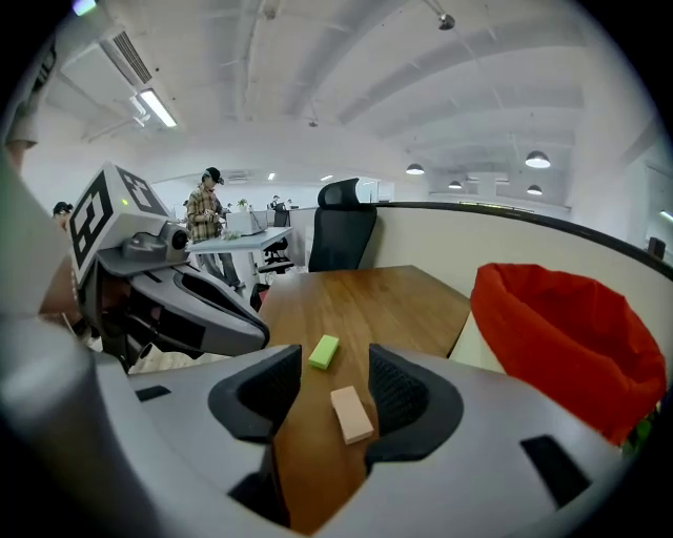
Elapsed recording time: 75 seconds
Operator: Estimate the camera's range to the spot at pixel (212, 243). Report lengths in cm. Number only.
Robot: 131.3
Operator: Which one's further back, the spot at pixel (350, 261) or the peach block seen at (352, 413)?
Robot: spot at pixel (350, 261)
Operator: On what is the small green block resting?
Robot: On the wooden table
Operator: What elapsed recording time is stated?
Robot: The stated elapsed recording time is 75 seconds.
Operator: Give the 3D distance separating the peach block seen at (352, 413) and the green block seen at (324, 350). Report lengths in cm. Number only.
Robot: 11.9
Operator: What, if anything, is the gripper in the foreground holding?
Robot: The gripper is not holding anything, as its jaws are open.
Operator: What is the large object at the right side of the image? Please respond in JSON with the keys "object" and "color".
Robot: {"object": "open fabric bag or bin", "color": "red"}
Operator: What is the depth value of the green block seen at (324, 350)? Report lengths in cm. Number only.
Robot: 25.0
